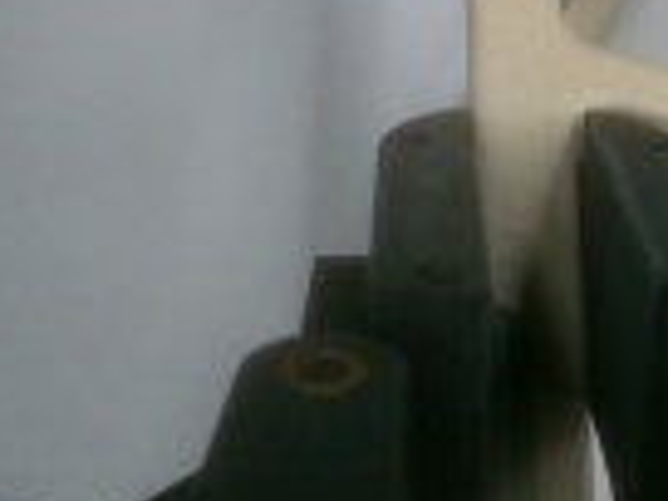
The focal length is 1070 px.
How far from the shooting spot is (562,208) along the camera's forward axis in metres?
0.09

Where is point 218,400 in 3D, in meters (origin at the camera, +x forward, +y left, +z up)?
(0.162, 0.016, -0.021)

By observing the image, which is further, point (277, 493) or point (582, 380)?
point (582, 380)

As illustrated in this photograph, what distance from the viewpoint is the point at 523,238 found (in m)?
0.09

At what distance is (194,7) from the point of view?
163mm

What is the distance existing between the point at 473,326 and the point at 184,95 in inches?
4.02

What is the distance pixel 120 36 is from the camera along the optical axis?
164 mm

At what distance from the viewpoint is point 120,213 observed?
0.536 feet

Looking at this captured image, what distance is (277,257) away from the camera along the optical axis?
16.2 centimetres

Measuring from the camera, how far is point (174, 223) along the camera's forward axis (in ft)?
0.53

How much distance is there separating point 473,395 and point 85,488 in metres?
0.10

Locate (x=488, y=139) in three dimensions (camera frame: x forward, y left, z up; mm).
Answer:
(85, -13, 9)

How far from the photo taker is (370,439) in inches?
2.45

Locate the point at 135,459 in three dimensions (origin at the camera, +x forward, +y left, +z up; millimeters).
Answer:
(163, 28, -30)

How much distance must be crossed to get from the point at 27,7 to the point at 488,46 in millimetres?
102

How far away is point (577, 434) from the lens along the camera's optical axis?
88mm

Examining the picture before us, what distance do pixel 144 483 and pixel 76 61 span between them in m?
0.06

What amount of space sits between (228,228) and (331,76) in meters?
0.03
